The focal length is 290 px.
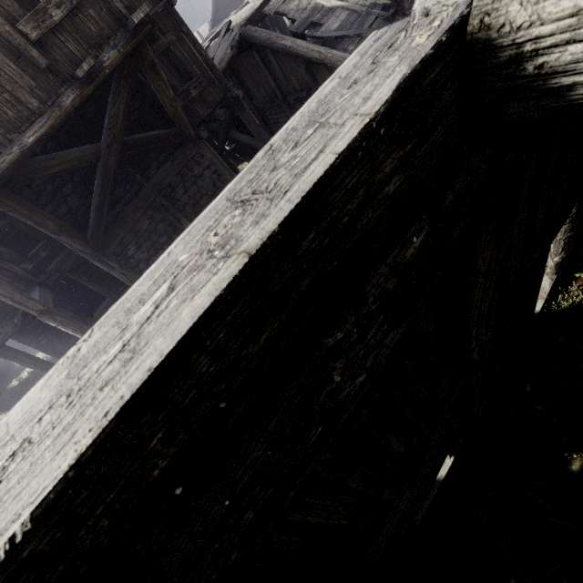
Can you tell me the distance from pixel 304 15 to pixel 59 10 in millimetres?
10325

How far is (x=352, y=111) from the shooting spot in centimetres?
75

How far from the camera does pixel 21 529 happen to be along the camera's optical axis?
19.0 inches

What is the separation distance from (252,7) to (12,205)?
49.4 ft

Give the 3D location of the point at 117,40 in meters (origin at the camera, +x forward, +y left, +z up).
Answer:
(6.14, 3.66, 5.29)

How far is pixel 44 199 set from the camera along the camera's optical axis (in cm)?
786

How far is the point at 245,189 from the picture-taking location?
823mm

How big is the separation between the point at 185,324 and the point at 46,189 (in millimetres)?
10060

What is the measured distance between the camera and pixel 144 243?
964 centimetres

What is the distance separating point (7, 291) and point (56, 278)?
7.72 ft

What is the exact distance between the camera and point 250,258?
60cm

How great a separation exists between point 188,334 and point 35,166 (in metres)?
8.41

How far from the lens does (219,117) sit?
33.0ft

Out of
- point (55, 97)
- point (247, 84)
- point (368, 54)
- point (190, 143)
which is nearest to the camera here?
point (368, 54)

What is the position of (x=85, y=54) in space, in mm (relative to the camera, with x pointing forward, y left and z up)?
(5984, 4236, 4872)

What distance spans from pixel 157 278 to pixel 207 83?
11.3 m

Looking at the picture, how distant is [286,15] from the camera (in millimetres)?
12484

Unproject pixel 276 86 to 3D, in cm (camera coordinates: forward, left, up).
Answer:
(1402, 72, 984)

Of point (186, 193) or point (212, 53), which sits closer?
point (186, 193)

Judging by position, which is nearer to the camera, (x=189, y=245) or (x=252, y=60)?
(x=189, y=245)

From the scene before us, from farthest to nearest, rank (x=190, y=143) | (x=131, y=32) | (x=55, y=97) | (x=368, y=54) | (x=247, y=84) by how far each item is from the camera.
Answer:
1. (x=247, y=84)
2. (x=190, y=143)
3. (x=131, y=32)
4. (x=55, y=97)
5. (x=368, y=54)

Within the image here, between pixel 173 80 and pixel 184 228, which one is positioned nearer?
pixel 184 228

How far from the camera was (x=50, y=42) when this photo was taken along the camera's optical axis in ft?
18.5
